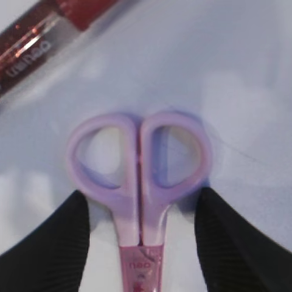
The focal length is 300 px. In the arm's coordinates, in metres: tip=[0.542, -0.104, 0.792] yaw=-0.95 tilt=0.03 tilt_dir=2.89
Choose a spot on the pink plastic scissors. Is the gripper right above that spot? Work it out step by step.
Pink plastic scissors: at (140, 176)
Spot straight below the gripper: (141, 197)
Gap right in the picture ≈ 0.000 m
Gap up in the picture ≈ 0.012 m
Picture right, in the arm's axes = (cos(yaw), sin(yaw)) = (cos(-0.95), sin(-0.95)) = (0.582, -0.813)
Picture up, in the arm's axes = (-sin(yaw), cos(yaw)) = (0.813, 0.582)
Move = gap right × picture right + gap up × picture up = 0.000 × (0.582, -0.813) + 0.012 × (0.813, 0.582) = (0.010, 0.007) m
New position = tip + move = (0.542, -0.104) + (0.010, 0.007) = (0.552, -0.097) m
Length of the move = √(0.010² + 0.007²) = 0.012 m
Lined up (within 0.02 m)? 0.012 < 0.02, so yes
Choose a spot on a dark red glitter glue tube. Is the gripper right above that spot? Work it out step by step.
Dark red glitter glue tube: at (16, 58)
Spot straight below the gripper: (141, 197)
Gap right in the picture ≈ -0.037 m
Gap up in the picture ≈ 0.057 m
Picture right, in the arm's axes = (cos(yaw), sin(yaw)) = (cos(-0.95), sin(-0.95)) = (0.582, -0.813)
Picture up, in the arm's axes = (-sin(yaw), cos(yaw)) = (0.813, 0.582)
Move = gap right × picture right + gap up × picture up = -0.037 × (0.582, -0.813) + 0.057 × (0.813, 0.582) = (0.025, 0.063) m
New position = tip + move = (0.542, -0.104) + (0.025, 0.063) = (0.567, -0.041) m
Length of the move = √(0.025² + 0.063²) = 0.068 m
Lined up (within 0.02 m)? 0.068 ≥ 0.02, so no
